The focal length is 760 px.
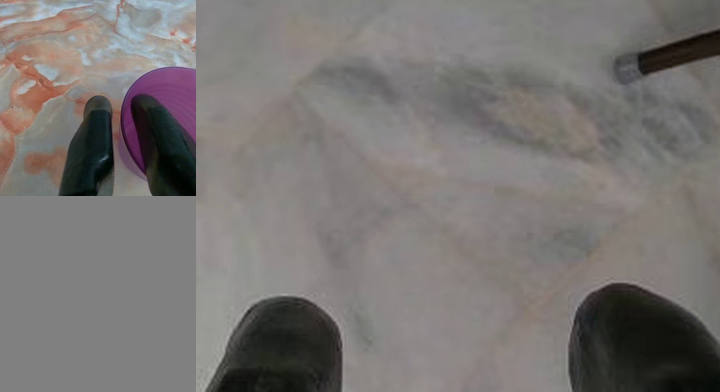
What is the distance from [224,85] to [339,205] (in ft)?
0.575

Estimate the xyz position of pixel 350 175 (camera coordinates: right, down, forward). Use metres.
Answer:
(-0.103, -0.019, 0.718)

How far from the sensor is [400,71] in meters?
0.751

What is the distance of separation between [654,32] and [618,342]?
713 millimetres

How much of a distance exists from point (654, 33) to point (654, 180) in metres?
0.148

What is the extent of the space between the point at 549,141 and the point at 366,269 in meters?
0.207

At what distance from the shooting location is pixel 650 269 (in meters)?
0.684

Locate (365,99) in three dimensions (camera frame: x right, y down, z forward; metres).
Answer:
(-0.091, -0.093, 0.743)

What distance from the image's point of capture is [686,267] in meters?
0.685

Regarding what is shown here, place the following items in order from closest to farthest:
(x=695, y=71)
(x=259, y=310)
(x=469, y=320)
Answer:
(x=259, y=310), (x=469, y=320), (x=695, y=71)

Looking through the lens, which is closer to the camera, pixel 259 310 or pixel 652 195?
pixel 259 310

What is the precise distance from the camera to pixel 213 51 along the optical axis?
30.31 inches

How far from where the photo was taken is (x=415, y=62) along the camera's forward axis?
2.473 feet

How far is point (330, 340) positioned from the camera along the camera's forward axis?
8.8cm

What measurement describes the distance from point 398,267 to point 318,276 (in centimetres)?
7.4

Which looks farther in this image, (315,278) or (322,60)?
(322,60)

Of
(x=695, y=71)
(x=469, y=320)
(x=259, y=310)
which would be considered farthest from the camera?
(x=695, y=71)

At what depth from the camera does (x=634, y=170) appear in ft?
2.337

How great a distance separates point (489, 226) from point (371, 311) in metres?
0.134

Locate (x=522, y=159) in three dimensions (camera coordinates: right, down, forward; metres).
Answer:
(0.059, -0.032, 0.718)

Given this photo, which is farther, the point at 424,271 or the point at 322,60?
the point at 322,60

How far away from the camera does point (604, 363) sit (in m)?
0.089

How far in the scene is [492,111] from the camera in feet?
2.406
